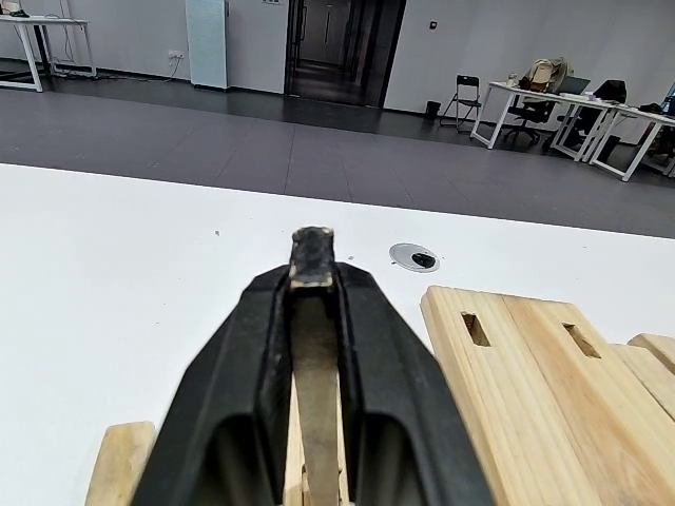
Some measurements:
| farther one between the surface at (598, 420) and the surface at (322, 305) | the surface at (598, 420) |
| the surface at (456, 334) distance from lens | 25.1 centimeters |
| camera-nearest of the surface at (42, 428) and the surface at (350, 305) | the surface at (350, 305) |
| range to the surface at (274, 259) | 35.2 centimeters |
